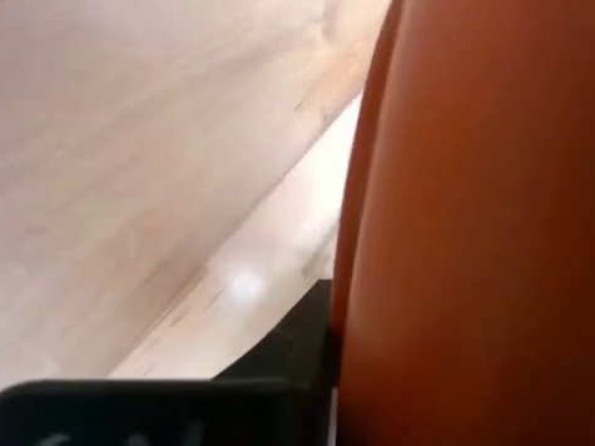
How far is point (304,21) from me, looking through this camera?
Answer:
24.1 cm
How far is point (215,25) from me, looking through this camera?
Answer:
18.3 cm
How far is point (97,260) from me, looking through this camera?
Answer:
15.2 cm
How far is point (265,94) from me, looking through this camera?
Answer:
22.1 cm
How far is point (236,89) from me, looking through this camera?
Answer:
20.1 cm
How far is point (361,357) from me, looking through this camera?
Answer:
6.7 cm
